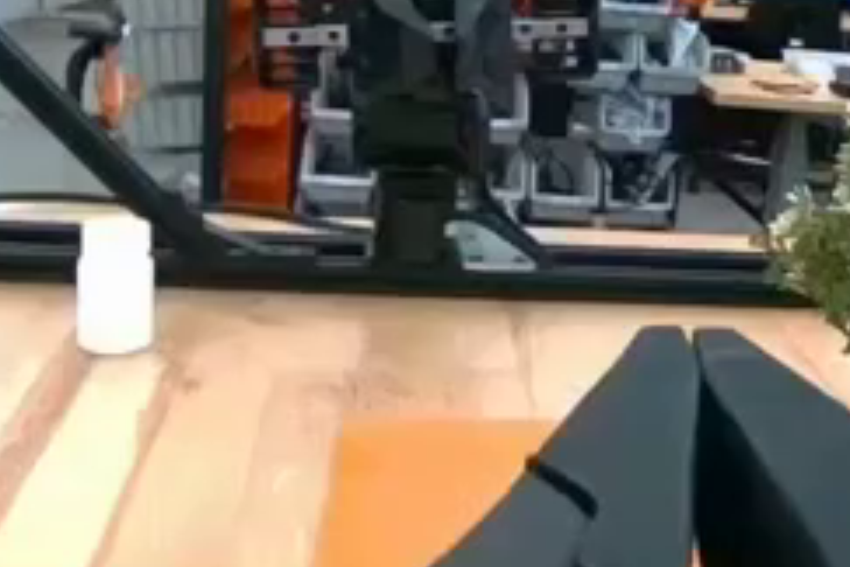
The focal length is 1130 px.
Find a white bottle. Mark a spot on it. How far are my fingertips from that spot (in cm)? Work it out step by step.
Where the fingertips would meet: at (680, 369), depth ~ 10.9 cm
White bottle: at (113, 239), depth ~ 62.0 cm
Ahead = object depth - fingertip depth = 62.0 - 10.9 = 51.1 cm
Right of the fingertips ~ -26.3 cm
Down from the fingertips ~ 1.6 cm
Total distance = sqrt(ahead**2 + right**2 + down**2) = sqrt(51.1**2 + (-26.3)**2 + 1.6**2) = 57.5 cm
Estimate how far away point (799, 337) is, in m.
0.754
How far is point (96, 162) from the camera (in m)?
0.718
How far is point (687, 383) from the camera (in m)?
0.089
